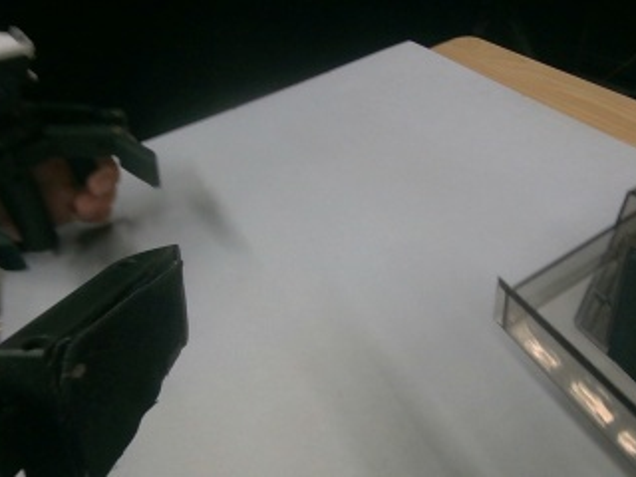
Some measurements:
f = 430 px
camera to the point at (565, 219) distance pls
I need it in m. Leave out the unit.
0.302
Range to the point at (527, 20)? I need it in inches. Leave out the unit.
50.6
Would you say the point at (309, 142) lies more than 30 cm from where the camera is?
Yes
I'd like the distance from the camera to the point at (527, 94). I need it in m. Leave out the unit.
0.456
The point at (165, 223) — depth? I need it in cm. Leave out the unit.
38.4
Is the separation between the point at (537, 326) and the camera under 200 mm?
Yes
